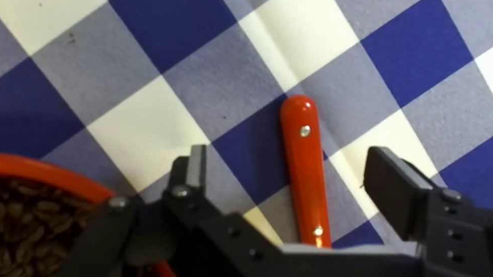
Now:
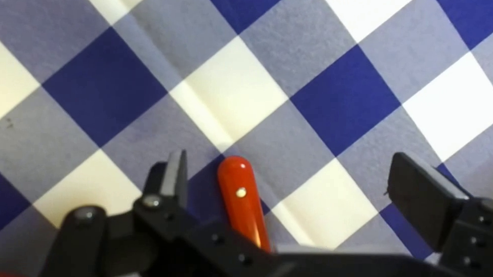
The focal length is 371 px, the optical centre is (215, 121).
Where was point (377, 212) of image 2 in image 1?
[437, 171]
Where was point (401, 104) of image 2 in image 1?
[473, 59]
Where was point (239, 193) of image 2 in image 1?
[302, 131]
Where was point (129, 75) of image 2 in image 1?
out of view
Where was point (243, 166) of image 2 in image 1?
[308, 104]
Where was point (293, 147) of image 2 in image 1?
[359, 94]
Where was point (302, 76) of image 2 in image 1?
[376, 18]
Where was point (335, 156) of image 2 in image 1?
[400, 108]
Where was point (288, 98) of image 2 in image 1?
[359, 40]
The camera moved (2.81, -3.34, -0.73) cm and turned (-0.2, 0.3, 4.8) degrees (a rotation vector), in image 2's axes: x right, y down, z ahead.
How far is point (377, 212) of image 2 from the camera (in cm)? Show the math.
Match in image 1: (437, 171)
Lens distortion: small
With the camera's turn undone = (437, 171) rotated by (0.2, -0.3, -4.8) degrees = (438, 151)
Disparity in x = 438 − 377 = 61 px
Pixels from centre = 438 − 215 = 223 px
Depth = (focal length × move right − pixels from centre × move ahead) / disparity = (371 × 2.81 − 223 × (-0.73)) / 61 = (1042.51 − (-162.79)) / 61 = 1205.3 / 61 = 19.8 cm
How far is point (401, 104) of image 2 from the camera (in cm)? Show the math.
Match in image 1: (473, 59)
Lens distortion: small
With the camera's turn undone = (473, 59) rotated by (0.2, -0.3, -4.8) degrees = (464, 37)
Disparity in y = 37 − 104 = -67 px
Pixels from centre = 37 − 121 = -84 px
Depth = (focal length × move down − pixels from centre × move ahead) / disparity = (371 × (-3.34) − (-84) × (-0.73)) / (-67) = (-1239.14 − 61.32) / (-67) = -1300.46 / (-67) = 19.4 cm
